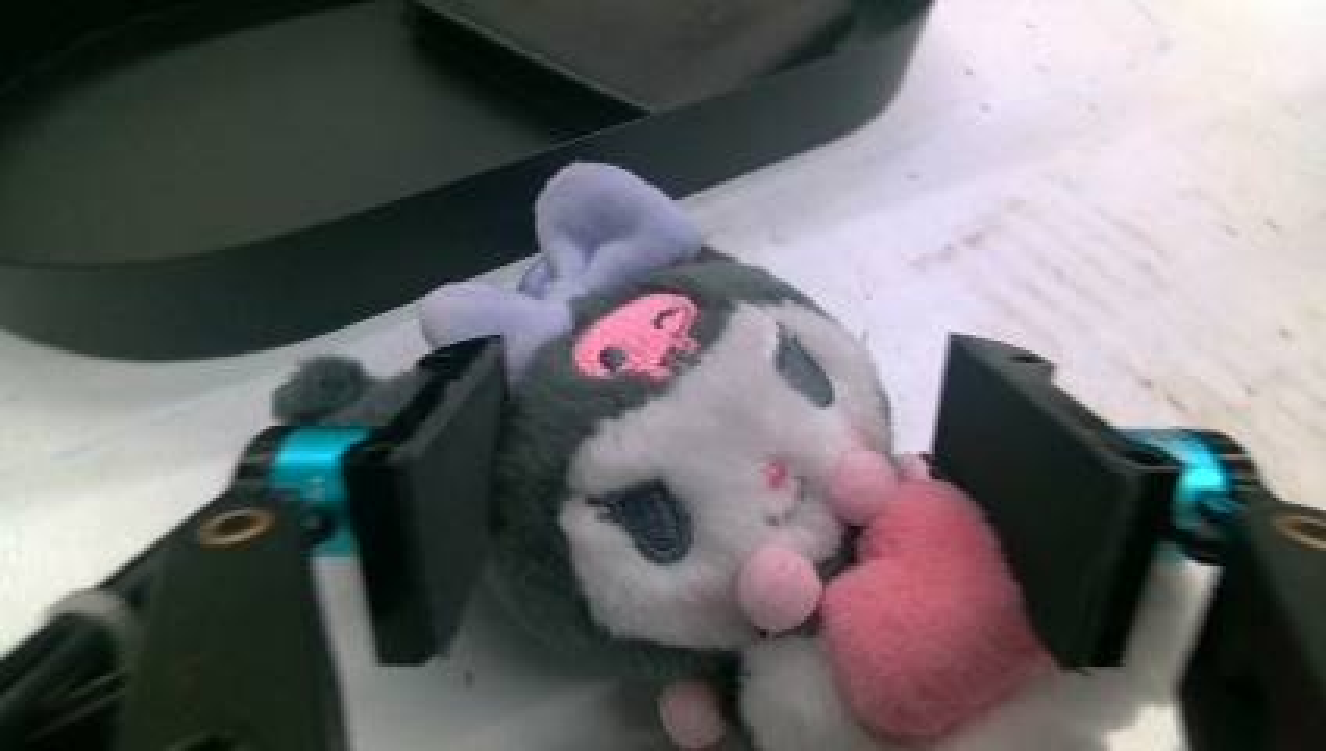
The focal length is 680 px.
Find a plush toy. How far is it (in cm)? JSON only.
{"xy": [749, 558], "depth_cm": 8.4}
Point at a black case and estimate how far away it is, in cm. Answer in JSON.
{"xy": [270, 170], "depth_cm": 18.2}
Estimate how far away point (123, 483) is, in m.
0.131
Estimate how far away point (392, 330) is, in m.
0.156
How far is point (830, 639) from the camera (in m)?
0.081
